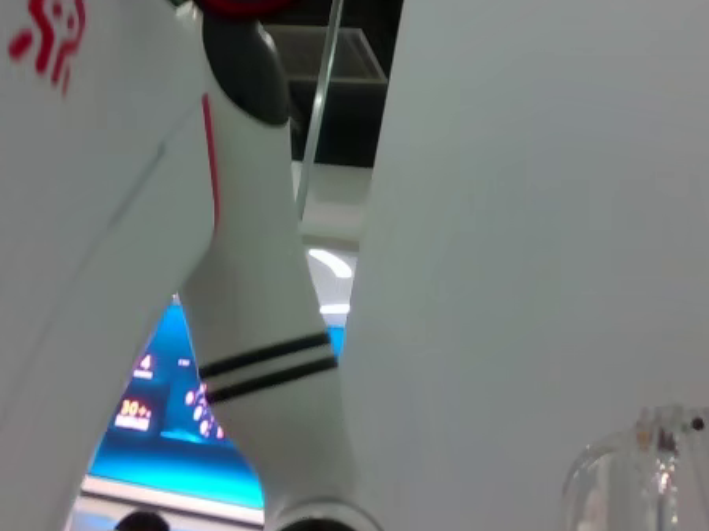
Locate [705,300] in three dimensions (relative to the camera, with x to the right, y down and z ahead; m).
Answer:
(0.285, 0.028, 0.776)

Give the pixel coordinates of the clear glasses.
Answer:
(659, 522)

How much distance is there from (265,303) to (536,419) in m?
0.415

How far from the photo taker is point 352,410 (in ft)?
2.765

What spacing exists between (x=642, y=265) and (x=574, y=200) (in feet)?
0.264

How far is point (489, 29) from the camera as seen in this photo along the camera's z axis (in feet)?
2.907

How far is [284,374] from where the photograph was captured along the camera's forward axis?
0.446m

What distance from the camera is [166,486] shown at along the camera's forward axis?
18.130ft

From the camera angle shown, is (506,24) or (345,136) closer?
(506,24)

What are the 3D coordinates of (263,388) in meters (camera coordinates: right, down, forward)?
(-0.042, 0.057, 0.445)

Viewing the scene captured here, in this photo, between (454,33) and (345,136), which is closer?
(454,33)

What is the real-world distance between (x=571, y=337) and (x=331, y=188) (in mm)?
2907

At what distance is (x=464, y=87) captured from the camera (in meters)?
0.879

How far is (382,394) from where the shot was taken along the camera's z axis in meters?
0.838

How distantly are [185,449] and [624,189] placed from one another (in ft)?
16.457

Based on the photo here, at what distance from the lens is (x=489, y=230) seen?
2.763ft

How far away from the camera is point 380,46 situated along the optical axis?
12.157 ft
